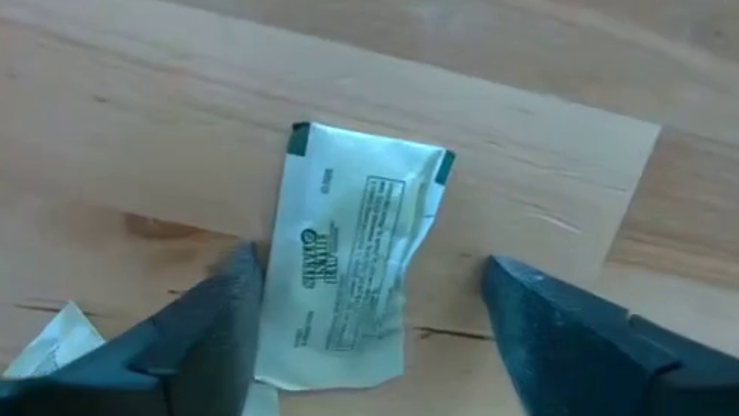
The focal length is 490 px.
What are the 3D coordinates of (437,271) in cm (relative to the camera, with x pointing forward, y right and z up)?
(10.6, 1.4, -1.3)

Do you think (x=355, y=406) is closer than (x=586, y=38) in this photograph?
No

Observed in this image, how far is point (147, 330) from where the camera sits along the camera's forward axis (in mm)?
69

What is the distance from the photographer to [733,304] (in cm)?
11.5

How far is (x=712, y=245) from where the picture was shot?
109 mm

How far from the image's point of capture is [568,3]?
0.294ft

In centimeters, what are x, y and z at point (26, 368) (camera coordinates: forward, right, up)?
(10.3, -7.5, -3.5)

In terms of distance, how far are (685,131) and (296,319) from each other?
0.09 m

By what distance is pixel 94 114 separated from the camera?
89mm

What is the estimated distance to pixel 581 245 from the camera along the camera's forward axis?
107 mm

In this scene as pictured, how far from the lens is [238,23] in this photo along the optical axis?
3.38 inches

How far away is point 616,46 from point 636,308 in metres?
0.06

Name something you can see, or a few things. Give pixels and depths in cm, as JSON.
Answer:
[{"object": "single flat sachet", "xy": [349, 239], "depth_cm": 10.0}]

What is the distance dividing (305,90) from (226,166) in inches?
0.84

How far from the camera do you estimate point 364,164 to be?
95mm

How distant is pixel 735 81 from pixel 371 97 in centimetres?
6.9
